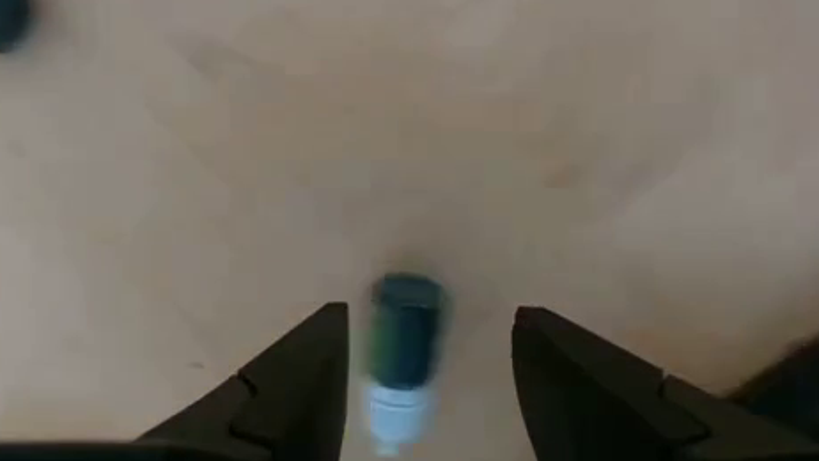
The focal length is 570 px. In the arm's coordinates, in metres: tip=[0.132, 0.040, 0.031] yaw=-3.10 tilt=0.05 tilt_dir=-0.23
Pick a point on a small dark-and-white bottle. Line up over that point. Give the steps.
Small dark-and-white bottle: pixel (403, 355)
Where the gripper would land: (422, 239)
Error right in the picture: about -0.004 m
Error up in the picture: about -0.028 m
Picture right, in the arm's axes = (cos(yaw), sin(yaw)) = (cos(-3.10), sin(-3.10)) = (-0.999, -0.042)
Picture up, in the arm's axes = (-sin(yaw), cos(yaw)) = (0.042, -0.999)
Move = error right * picture right + error up * picture up = -0.004 * (-0.999, -0.042) + (-0.028) * (0.042, -0.999) = (0.003, 0.028) m
New position = tip + move = (0.132, 0.040) + (0.003, 0.028) = (0.135, 0.068) m
Distance to move = sqrt(0.003^2 + 0.028^2) = 0.028 m
Lined up before the move (within 0.02 m)? 0.028 >= 0.02, so no
